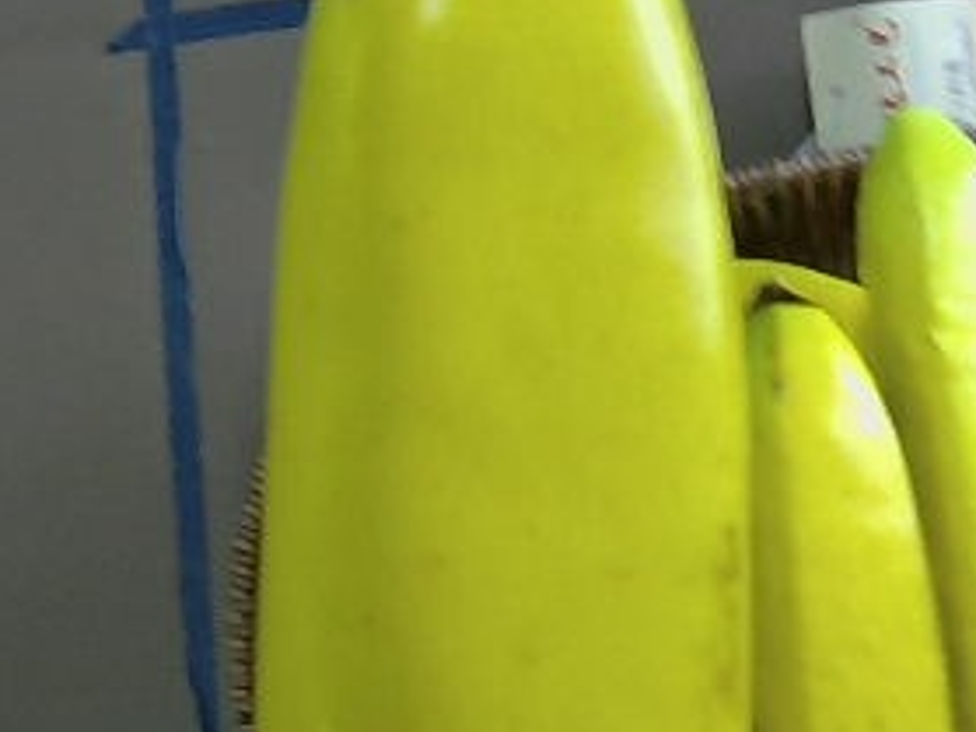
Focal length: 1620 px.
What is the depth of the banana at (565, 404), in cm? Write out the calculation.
Physical size ~ 3.8 cm
Edges: (267, 404), (746, 404)
Size in the image = 746 - 267 = 479 px
Depth = focal length * physical size / size in the image = 1620 * 3.8 / 479 = 12.9 cm
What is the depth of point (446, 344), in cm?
12.0
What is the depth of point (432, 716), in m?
0.120
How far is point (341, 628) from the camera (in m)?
0.124
